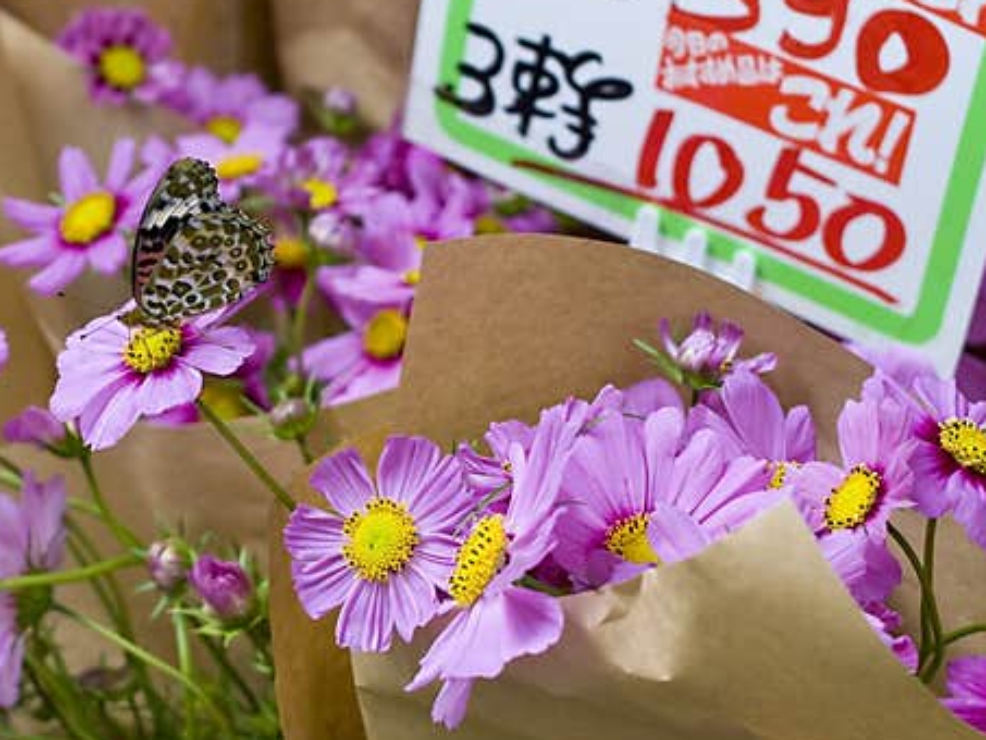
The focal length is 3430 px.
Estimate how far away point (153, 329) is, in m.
0.934
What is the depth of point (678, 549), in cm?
85.3
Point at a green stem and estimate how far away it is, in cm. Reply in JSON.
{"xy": [5, 586], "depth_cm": 99.4}
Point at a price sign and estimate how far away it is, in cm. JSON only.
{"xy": [725, 48], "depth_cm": 112.1}
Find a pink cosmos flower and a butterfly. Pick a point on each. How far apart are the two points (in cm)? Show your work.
Pink cosmos flower: at (499, 569), depth ≈ 86.2 cm
Butterfly: at (194, 249), depth ≈ 93.0 cm
Offset across the image ≈ 11.3 cm
Depth offset = 93.0 - 86.2 = 6.8 cm
Distance = √(offset across the image² + depth offset²) = √(11.3² + 6.8²) = 13.2 cm
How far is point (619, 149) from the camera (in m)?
1.155
